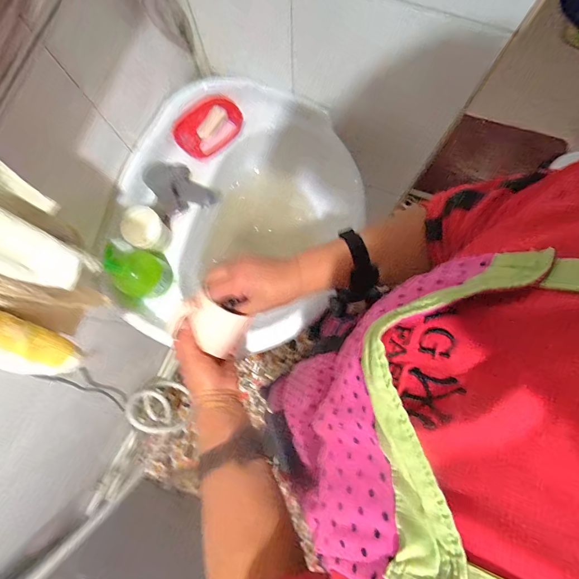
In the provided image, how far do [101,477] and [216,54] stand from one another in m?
1.179

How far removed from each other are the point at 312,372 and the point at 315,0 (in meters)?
0.599

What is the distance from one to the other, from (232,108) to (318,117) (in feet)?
0.613

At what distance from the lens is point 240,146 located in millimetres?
732

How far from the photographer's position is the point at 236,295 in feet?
1.336

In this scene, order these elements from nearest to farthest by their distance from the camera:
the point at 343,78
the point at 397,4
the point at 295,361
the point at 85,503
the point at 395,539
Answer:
the point at 395,539
the point at 397,4
the point at 343,78
the point at 85,503
the point at 295,361

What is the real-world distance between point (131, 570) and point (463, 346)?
3.277 feet

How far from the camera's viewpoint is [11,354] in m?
0.327

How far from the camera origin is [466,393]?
0.193 m

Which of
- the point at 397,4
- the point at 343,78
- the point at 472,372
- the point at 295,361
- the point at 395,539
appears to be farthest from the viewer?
the point at 295,361

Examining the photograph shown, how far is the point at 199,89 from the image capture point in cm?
67.8

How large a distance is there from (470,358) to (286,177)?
622 millimetres

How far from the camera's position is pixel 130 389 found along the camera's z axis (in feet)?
3.870

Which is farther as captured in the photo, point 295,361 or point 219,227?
point 295,361

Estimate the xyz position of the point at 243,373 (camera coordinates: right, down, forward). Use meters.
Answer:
(-0.192, 0.351, 1.392)

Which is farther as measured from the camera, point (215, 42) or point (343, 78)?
point (343, 78)

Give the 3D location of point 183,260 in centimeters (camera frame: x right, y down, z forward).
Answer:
(-23.4, -6.5, 73.5)

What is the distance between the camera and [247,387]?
1.368 metres

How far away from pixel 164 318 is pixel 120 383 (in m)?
0.672

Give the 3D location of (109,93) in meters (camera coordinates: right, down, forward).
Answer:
(-0.364, -0.396, 0.672)

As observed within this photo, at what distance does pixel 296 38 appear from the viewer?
65.1cm

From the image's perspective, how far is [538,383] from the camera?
17.0 cm
